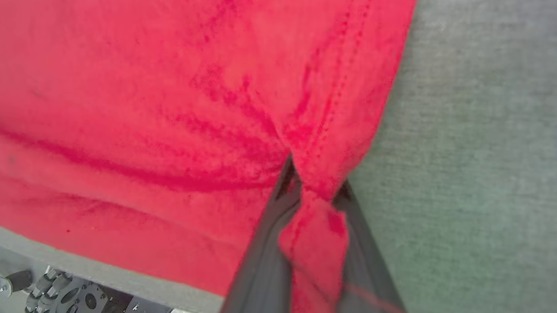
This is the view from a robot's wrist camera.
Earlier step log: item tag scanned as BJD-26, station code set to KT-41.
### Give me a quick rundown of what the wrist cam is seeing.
A bright red piece of fabric with a stitched edge is spread over a flat grey-green surface. Dark gripper fingers at the bottom of the view are at the fabric's edge, with some of the cloth bunched up between them. Some metallic mechanical parts show in the bottom left corner.

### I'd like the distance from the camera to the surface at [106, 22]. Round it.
11 centimetres

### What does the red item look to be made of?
Soft, velvety cloth

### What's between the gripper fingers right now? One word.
Fabric

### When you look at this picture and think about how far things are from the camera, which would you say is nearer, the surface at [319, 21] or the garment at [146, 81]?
the surface at [319, 21]

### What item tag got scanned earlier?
BJD-26

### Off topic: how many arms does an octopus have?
An octopus has eight arms.

